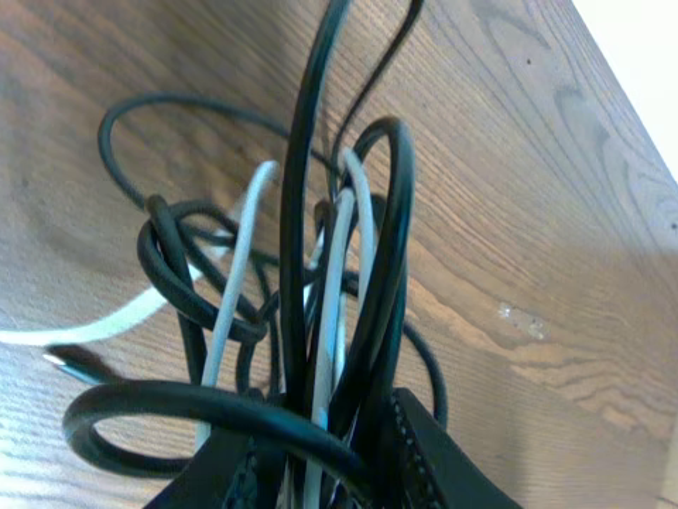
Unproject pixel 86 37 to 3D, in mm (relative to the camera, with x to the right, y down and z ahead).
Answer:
(-113, -97, 201)

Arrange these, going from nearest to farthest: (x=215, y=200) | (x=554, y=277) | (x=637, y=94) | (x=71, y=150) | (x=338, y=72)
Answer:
1. (x=71, y=150)
2. (x=215, y=200)
3. (x=338, y=72)
4. (x=554, y=277)
5. (x=637, y=94)

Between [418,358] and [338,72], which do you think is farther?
[418,358]

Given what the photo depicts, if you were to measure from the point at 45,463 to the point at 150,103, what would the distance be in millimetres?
174

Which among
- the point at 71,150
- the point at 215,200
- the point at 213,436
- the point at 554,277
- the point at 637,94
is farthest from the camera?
the point at 637,94

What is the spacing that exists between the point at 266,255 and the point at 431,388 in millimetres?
181

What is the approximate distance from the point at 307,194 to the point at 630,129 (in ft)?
1.511

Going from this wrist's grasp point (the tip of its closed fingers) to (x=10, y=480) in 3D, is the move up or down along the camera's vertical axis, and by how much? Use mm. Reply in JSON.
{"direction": "down", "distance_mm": 66}

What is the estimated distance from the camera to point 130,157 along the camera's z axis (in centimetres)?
21.6

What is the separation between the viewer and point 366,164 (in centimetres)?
30.3

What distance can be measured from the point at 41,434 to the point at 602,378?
1.859 ft

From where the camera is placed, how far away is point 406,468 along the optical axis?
0.230ft

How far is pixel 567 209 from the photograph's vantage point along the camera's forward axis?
465mm

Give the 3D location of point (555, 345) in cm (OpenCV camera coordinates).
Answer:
(22.1, 9.3, 47.2)

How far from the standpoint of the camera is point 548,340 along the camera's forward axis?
1.519 ft

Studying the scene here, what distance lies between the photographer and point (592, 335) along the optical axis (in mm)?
522

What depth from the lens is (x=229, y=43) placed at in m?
0.241

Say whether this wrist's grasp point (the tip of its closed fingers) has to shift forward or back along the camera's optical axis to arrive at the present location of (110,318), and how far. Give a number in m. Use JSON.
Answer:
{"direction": "forward", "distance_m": 0.121}

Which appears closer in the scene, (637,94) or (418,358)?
(418,358)

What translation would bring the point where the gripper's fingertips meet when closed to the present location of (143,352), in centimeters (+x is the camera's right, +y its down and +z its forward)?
(-9.5, 1.5, 13.2)

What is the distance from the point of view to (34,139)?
192 mm

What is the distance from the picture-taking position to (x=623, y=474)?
0.609m

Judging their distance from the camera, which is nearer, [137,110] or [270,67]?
[137,110]

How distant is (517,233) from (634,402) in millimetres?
372

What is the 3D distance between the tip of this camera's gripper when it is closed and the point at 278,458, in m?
0.018

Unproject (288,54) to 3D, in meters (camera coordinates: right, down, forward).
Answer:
(-0.029, -0.115, 0.262)

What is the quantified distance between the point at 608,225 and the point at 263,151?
0.437 metres
